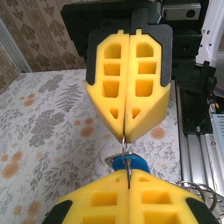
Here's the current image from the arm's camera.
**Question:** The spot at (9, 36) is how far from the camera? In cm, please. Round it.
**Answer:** roughly 83cm

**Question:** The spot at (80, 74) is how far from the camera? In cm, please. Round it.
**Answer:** roughly 77cm

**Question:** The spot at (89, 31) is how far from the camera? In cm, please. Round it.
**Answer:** roughly 14cm

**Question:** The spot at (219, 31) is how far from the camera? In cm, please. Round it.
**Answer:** roughly 37cm

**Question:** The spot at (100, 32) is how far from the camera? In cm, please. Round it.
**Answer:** roughly 12cm

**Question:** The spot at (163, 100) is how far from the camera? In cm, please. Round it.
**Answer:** roughly 10cm

